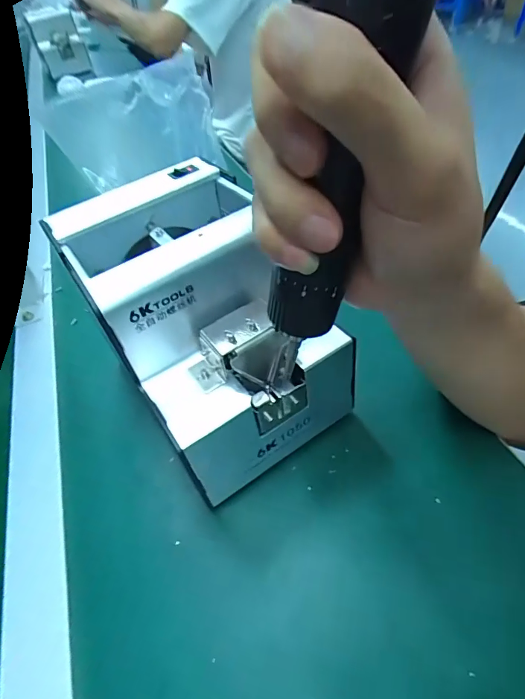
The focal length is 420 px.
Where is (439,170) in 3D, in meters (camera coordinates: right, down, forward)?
(0.053, -0.054, 0.127)

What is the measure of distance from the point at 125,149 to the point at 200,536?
371mm

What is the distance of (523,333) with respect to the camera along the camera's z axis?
22.4cm

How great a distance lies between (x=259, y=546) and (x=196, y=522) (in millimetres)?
44

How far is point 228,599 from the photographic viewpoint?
245mm

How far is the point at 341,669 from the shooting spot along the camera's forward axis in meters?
0.22

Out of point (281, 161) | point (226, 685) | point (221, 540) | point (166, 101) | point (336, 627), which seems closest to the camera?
point (281, 161)

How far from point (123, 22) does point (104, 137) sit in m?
0.68

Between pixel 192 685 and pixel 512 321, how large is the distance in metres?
0.25

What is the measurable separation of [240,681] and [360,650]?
67 millimetres

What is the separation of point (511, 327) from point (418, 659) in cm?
18.5

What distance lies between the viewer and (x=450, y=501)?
27.7 cm

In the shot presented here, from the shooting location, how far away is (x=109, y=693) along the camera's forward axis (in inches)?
8.48

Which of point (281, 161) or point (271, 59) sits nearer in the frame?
point (271, 59)

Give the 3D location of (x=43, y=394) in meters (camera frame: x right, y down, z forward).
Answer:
(-0.182, 0.038, 0.348)

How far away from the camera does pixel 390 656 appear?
22.9 centimetres

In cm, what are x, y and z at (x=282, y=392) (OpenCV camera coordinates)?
(1.2, 2.6, 25.3)

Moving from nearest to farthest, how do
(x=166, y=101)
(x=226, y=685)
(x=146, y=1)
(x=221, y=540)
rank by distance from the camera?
1. (x=226, y=685)
2. (x=221, y=540)
3. (x=166, y=101)
4. (x=146, y=1)

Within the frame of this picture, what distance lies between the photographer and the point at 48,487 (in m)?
0.31

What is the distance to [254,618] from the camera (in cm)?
23.8

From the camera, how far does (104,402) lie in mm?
337

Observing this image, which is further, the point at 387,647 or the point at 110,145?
the point at 110,145

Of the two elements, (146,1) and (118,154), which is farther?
(146,1)
